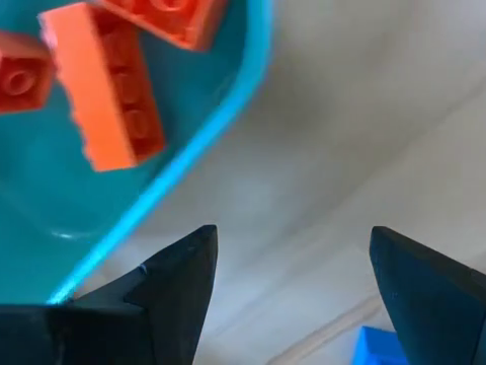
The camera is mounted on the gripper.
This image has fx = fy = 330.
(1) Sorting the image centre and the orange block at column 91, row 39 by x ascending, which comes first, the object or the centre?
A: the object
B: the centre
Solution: A
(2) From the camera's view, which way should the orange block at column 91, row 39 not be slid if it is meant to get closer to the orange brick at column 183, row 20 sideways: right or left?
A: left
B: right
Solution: A
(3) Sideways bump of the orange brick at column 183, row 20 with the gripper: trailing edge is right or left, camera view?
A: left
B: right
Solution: B
